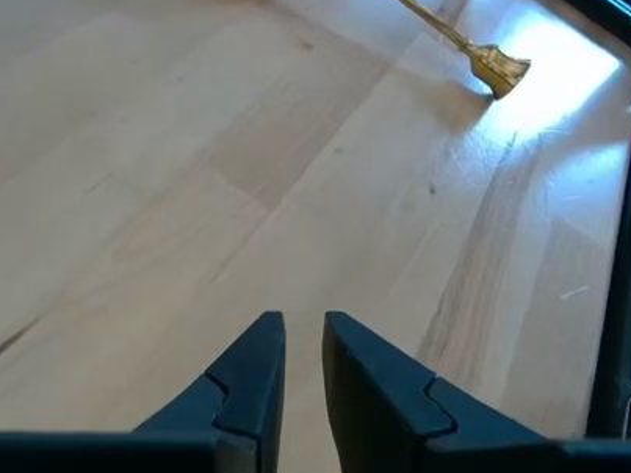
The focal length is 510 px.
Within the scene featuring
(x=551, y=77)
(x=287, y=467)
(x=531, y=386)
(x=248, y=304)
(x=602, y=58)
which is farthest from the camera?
(x=602, y=58)

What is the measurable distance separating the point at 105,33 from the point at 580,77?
1.295ft

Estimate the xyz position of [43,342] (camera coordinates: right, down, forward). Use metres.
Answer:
(-0.100, 0.039, 0.174)

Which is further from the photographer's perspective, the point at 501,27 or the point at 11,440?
the point at 501,27

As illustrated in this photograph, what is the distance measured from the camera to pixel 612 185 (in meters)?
0.396

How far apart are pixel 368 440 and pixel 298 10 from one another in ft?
1.062

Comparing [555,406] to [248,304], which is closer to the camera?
[248,304]

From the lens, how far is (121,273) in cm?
19.9

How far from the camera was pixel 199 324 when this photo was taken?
0.203 m

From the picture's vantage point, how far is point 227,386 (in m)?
0.069

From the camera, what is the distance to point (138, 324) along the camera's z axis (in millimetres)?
192

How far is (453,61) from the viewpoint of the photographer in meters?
0.390

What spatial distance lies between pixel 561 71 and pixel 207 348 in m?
0.402

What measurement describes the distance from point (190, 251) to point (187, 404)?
16.1 cm

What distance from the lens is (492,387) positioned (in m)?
0.253

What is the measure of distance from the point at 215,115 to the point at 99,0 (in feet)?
0.311

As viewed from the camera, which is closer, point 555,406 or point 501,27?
point 555,406

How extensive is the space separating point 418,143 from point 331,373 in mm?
249

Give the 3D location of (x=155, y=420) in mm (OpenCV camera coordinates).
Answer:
(-20, 23, 60)

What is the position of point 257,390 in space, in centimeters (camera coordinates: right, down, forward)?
(-0.8, 2.1, 6.9)

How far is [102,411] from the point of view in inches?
6.75

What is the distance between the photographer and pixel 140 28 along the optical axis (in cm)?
27.2

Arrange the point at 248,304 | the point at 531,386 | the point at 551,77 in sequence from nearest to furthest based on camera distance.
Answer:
the point at 248,304 < the point at 531,386 < the point at 551,77
